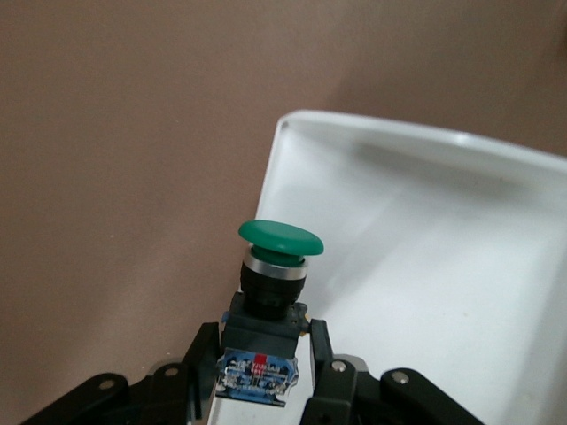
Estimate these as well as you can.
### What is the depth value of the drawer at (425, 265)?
270 millimeters

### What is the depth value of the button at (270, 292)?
150 millimeters

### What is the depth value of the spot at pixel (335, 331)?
276 millimeters

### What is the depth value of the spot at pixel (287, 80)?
256 millimeters

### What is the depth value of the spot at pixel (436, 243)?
267 millimeters

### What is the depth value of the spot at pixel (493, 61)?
259 millimeters

